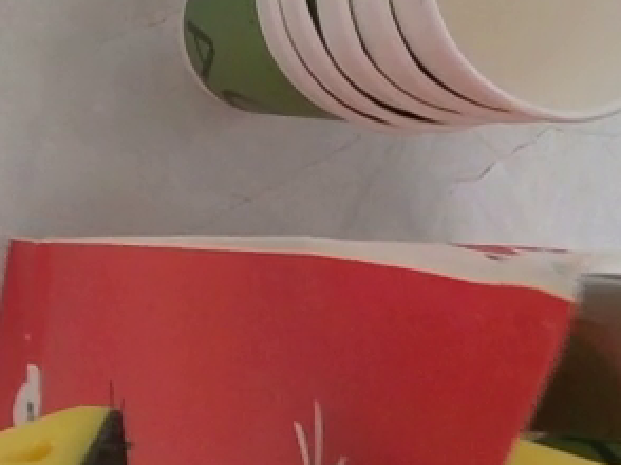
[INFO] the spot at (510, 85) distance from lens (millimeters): 198
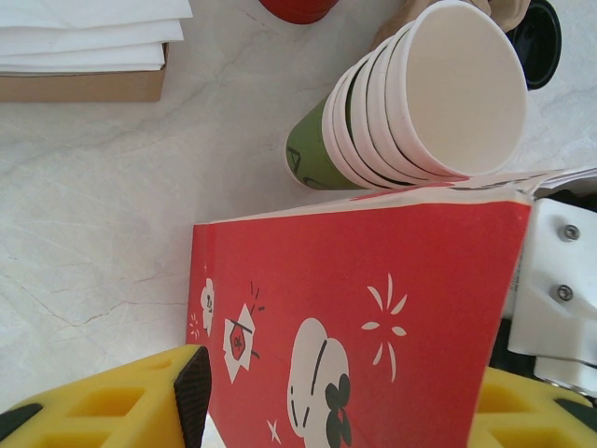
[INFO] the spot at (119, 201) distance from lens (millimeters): 271
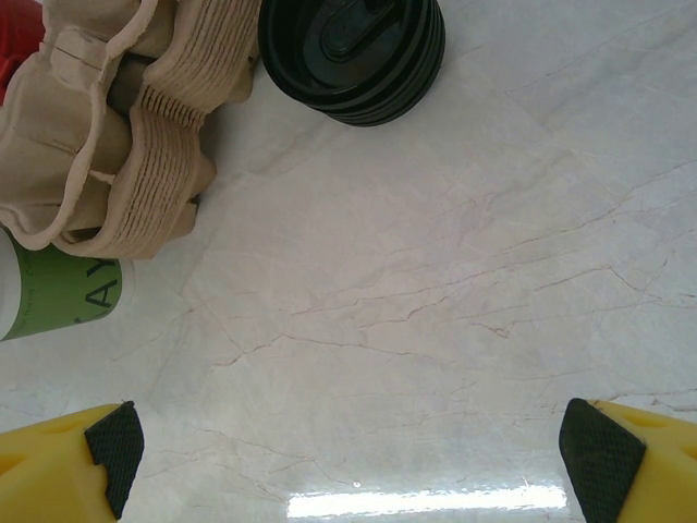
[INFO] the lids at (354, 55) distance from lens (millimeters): 224
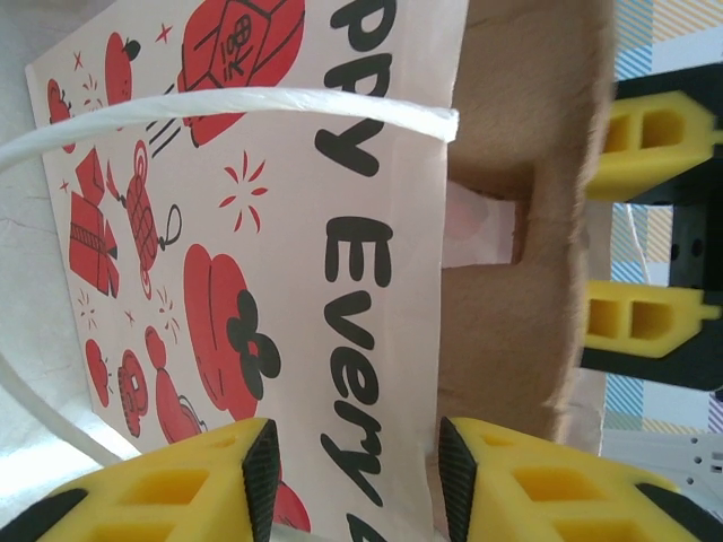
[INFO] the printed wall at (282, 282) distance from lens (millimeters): 123
